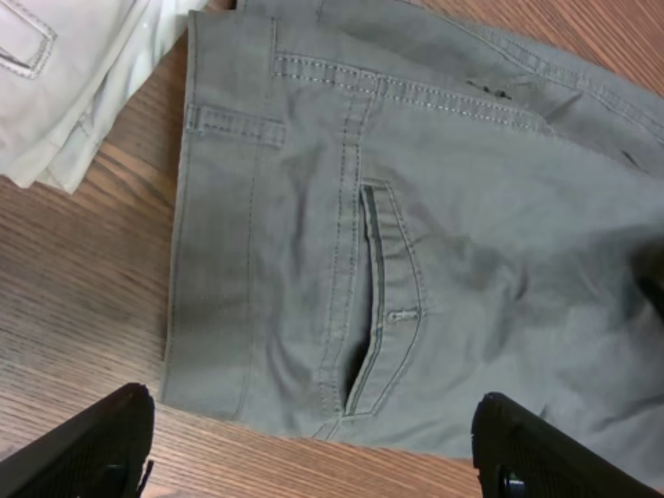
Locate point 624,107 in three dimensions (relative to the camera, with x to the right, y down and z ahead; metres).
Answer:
(0.205, -0.100, 0.320)

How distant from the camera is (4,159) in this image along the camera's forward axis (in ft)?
0.560

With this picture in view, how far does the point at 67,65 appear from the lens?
16.8 cm

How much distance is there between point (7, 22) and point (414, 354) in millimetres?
225

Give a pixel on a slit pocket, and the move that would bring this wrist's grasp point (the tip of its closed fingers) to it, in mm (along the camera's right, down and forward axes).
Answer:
(378, 298), offset (27, -10, 127)

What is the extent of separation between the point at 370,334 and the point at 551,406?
0.181m

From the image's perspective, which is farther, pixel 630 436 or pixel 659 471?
pixel 659 471

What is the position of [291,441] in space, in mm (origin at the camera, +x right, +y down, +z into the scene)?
(-26, 122, 283)

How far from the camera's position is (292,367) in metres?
0.220

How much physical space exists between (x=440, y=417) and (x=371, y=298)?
0.346 ft

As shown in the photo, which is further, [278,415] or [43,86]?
[278,415]

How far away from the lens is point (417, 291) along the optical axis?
9.17 inches

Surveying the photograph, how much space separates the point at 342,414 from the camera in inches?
9.45

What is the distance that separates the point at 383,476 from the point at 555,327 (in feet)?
0.513

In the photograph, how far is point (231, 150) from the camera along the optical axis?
196 mm

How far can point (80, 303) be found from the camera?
0.222 meters

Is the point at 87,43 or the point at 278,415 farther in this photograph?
the point at 278,415

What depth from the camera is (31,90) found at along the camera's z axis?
0.539 ft
